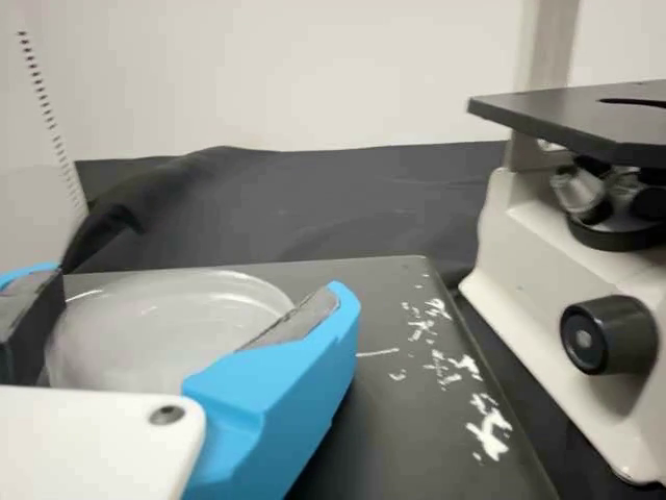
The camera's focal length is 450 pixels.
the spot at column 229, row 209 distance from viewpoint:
673 mm.
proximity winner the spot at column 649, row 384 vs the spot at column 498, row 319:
The spot at column 649, row 384.
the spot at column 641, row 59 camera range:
827 mm.
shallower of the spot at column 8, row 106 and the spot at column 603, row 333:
The spot at column 603, row 333.
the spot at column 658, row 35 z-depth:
808 mm.
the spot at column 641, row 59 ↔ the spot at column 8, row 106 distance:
972 mm.
